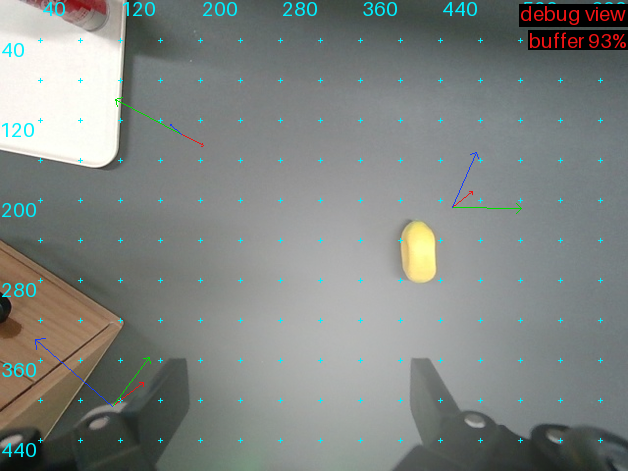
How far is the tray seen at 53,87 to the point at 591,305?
81.9 cm
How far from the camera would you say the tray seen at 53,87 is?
49.2 cm
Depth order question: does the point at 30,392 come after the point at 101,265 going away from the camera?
no
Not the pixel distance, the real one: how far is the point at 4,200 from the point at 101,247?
14.7 cm
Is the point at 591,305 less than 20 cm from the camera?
no
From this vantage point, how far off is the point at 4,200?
53.2 cm
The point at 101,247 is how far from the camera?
54.8 cm
